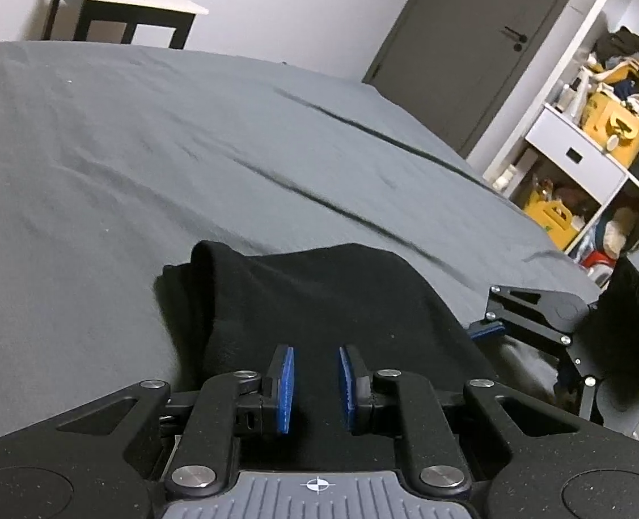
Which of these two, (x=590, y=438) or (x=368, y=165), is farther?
(x=368, y=165)

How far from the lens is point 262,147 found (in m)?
0.390

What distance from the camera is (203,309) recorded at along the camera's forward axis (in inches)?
8.45

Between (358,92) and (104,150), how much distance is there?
580mm

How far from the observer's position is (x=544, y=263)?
56.0cm

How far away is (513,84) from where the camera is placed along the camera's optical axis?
2.009 meters

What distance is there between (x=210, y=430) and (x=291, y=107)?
501mm

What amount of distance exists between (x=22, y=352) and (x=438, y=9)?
265.0 centimetres

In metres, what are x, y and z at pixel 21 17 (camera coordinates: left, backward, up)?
(1.034, -1.010, 0.834)

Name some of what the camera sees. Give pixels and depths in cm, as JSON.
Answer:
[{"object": "cluttered shelf", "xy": [596, 137], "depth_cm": 150.5}, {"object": "grey door", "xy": [482, 13], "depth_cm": 199.1}, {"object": "grey bedsheet", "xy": [91, 154], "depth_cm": 26.4}, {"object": "black garment", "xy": [318, 307], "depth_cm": 24.4}]

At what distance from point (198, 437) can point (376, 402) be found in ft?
0.149

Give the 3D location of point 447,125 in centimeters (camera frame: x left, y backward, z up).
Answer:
(-74.3, -228.9, 77.6)

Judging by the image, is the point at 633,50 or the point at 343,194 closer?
the point at 343,194

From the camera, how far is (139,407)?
7.8cm

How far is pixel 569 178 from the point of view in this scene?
171.5 cm

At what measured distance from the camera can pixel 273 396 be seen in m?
0.099

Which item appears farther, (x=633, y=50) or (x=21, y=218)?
(x=633, y=50)

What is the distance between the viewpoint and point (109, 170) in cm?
26.2
